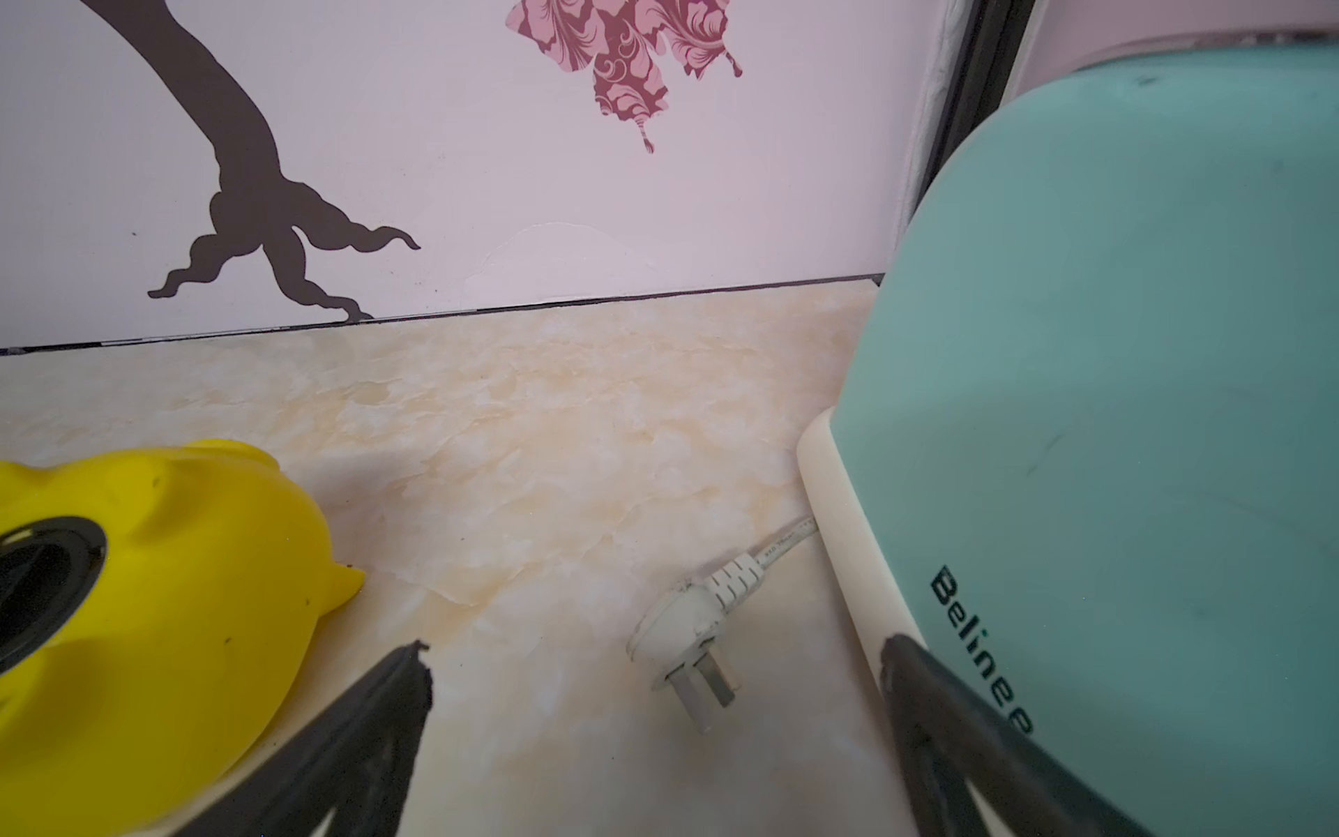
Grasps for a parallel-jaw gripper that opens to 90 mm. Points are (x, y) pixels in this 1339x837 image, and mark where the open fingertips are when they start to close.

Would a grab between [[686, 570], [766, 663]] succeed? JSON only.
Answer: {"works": true}

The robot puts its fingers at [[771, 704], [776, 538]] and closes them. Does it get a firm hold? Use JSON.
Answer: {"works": false, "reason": "slips"}

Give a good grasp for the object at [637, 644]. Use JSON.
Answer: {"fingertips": [[653, 596], [766, 661]]}

